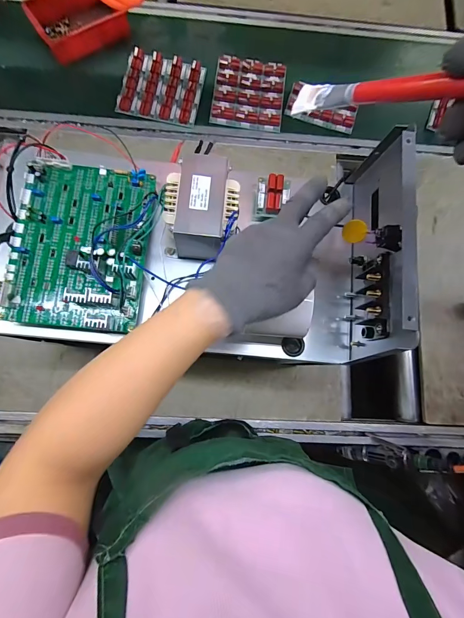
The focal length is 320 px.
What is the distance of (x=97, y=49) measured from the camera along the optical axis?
750 millimetres

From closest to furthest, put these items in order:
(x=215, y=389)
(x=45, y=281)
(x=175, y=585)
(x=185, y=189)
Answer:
(x=175, y=585) < (x=185, y=189) < (x=45, y=281) < (x=215, y=389)

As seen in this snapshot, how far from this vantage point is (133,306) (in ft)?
1.300

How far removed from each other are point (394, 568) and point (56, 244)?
44.7 centimetres

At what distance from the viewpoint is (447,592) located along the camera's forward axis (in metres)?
0.177

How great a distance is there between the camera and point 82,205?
0.415 meters

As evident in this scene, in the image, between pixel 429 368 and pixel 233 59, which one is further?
pixel 233 59

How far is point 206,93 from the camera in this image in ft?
2.504

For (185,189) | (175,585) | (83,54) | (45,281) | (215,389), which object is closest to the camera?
(175,585)

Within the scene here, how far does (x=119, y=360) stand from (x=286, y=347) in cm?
23.6

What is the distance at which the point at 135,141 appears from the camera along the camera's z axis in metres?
0.739

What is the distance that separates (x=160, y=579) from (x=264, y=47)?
100.3cm

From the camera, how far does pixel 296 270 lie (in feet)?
0.910

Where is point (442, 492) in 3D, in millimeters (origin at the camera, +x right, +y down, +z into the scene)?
(767, 671, 1179)

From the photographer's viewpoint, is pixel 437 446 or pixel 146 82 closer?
pixel 437 446

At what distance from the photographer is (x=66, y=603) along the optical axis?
18.5cm

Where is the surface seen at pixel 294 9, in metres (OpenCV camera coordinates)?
(0.157, -0.757, 0.819)

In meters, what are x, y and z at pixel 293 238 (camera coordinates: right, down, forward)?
(0.054, -0.062, 0.283)

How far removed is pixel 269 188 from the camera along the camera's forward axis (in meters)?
0.423

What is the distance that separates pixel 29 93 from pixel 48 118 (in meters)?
0.076

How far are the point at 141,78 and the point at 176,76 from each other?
0.081 metres

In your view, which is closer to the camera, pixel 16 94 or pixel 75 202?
pixel 75 202

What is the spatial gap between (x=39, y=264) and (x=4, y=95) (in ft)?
2.088
